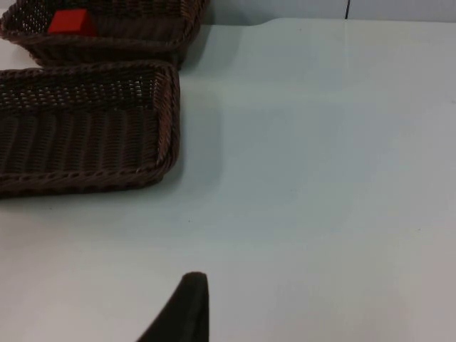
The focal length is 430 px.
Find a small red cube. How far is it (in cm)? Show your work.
Location: (68, 21)
Endpoints: (51, 22), (92, 22)
Apparent size = 92 − 51 = 41 px
Real size ≈ 5.7 cm
Distance = focal length × real size ÷ apparent size = 430 × 5.7 ÷ 41 = 59.8 cm
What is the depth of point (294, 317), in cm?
39.3
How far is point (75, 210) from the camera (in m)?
0.486
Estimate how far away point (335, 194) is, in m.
0.483
